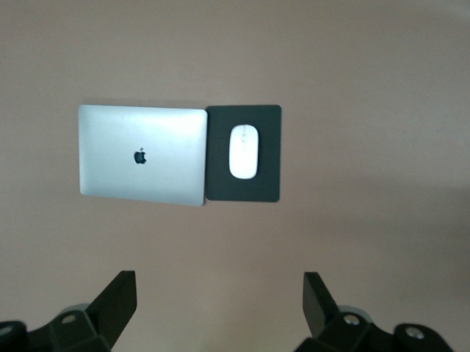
> Any idea how wide the white mouse is (metres)?
0.061 m.
> How long does the white mouse measure from end to end (metres)?
0.116 m.
> Range to the white mouse (metres)?
0.605 m.
